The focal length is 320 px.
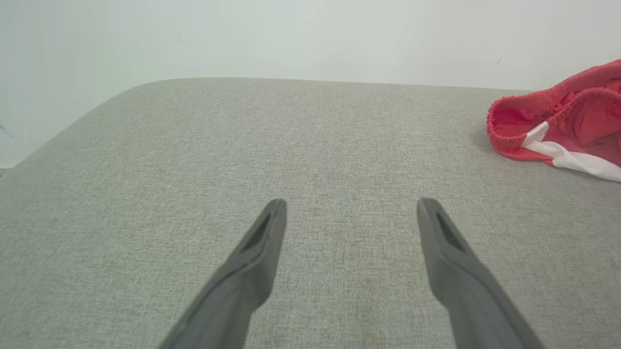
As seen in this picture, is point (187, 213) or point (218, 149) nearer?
point (187, 213)

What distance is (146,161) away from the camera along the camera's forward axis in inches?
11.72

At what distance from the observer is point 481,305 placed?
0.207ft

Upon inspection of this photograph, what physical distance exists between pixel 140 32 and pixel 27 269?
0.54m

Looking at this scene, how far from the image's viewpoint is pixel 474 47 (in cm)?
57.9

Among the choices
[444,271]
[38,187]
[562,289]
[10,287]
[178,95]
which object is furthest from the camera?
[178,95]

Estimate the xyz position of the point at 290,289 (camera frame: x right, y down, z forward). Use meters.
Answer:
(-0.011, 0.068, 0.188)

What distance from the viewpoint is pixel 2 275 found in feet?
0.70

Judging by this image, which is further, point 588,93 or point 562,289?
point 588,93

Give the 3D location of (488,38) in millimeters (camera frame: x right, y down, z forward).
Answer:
(327, -252, 568)

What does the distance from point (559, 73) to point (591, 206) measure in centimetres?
50.4

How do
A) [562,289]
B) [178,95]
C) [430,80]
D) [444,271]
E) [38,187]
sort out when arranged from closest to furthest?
[444,271] < [562,289] < [38,187] < [178,95] < [430,80]

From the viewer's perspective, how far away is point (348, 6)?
0.57 m

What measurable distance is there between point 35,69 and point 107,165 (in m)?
0.57

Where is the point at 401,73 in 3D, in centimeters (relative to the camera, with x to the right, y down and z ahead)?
(17.8, -19.8, 62.1)

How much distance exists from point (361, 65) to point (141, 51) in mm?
417

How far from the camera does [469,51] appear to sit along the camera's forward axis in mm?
584

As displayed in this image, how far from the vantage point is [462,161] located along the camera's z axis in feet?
0.88

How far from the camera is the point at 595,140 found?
24.6cm

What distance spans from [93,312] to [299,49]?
543mm

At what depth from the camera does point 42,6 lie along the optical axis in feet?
2.05

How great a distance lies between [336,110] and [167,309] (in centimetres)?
25.7

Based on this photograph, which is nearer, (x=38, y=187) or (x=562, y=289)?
(x=562, y=289)
